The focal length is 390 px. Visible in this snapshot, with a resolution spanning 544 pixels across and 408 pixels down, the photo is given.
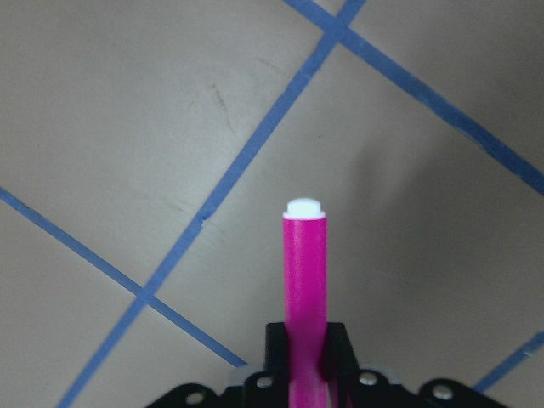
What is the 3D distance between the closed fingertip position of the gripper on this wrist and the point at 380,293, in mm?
135

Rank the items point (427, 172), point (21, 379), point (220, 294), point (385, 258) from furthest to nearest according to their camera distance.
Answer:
point (21, 379) > point (220, 294) > point (385, 258) > point (427, 172)

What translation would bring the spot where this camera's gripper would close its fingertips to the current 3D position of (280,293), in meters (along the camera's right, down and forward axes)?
(-0.008, 0.008, 0.132)

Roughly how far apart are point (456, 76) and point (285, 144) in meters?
0.111

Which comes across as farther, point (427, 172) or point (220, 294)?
point (220, 294)

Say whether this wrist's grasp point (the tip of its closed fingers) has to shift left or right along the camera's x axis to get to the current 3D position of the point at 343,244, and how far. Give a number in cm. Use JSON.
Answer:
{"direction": "right", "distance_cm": 3.6}

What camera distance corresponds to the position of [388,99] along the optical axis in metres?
0.244

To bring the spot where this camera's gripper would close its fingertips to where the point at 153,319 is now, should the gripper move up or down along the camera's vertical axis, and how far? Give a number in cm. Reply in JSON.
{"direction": "down", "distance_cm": 3.4}

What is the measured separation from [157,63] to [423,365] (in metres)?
0.283

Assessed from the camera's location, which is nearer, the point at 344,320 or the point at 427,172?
the point at 427,172

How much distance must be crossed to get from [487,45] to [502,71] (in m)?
0.018

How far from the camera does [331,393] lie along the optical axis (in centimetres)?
13.0

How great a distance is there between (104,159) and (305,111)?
0.150 m

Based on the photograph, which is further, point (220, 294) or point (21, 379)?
point (21, 379)

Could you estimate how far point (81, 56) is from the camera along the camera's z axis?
26.8 centimetres

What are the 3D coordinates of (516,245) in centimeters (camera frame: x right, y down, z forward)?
(15.7, 2.6, 25.5)

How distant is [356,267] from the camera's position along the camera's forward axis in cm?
27.7

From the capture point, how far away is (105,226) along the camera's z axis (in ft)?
0.988

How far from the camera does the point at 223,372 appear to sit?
0.320 metres

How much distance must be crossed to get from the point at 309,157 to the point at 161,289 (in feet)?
0.511

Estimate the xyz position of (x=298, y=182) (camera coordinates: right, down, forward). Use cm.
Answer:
(1.7, -1.6, 26.8)

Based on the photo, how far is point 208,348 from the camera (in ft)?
1.036

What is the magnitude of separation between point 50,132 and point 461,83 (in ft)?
0.921

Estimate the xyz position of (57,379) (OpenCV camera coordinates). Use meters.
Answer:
(-0.193, 0.155, 0.350)

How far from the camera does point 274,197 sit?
0.273m

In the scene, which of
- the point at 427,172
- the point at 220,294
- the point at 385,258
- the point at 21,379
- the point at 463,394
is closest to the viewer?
the point at 463,394

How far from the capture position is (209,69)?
0.257 m
